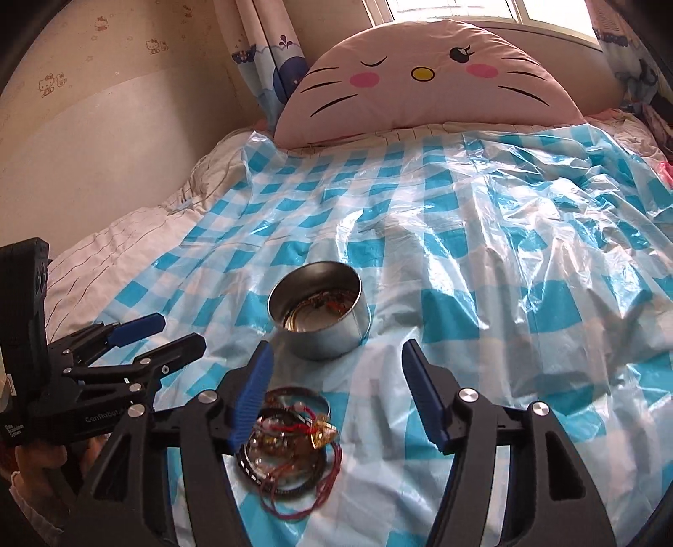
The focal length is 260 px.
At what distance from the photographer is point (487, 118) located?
1.875 ft

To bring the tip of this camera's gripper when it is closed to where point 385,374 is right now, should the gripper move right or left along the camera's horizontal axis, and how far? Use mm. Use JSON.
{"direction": "right", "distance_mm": 40}

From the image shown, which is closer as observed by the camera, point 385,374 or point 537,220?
point 385,374

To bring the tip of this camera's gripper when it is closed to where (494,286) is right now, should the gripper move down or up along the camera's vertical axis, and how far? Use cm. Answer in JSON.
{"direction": "up", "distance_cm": 3.2}

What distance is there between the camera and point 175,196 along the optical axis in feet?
2.502

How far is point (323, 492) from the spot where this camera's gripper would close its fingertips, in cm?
11.3

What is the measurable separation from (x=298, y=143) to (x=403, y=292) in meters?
0.820

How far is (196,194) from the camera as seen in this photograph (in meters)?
0.758

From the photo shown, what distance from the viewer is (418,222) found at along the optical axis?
343 millimetres

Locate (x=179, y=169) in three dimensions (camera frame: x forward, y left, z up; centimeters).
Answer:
(81.6, 62.7, 44.8)

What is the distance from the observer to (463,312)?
21.4cm

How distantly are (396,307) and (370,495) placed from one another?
18.1 centimetres

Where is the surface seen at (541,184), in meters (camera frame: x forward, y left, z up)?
(0.356, -0.390, 0.189)

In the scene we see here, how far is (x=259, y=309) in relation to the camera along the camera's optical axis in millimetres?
313

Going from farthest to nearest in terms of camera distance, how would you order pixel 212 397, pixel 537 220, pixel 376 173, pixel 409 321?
pixel 376 173
pixel 537 220
pixel 409 321
pixel 212 397

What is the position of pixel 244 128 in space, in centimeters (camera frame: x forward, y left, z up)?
(88.6, 38.9, 63.5)

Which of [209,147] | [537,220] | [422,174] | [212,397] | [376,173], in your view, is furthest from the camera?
[209,147]

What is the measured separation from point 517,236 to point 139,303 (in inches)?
23.12

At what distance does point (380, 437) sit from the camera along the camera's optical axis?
166 mm

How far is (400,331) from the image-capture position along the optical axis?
24.4 cm

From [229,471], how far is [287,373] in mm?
116

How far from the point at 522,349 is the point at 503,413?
0.143 m

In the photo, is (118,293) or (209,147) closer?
(118,293)

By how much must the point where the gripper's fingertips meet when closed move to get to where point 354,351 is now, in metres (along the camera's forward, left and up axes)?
(0.118, -0.015, -0.031)

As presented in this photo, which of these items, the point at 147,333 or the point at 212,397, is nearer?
the point at 212,397

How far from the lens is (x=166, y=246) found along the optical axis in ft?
1.593

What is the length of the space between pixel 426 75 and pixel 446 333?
799mm
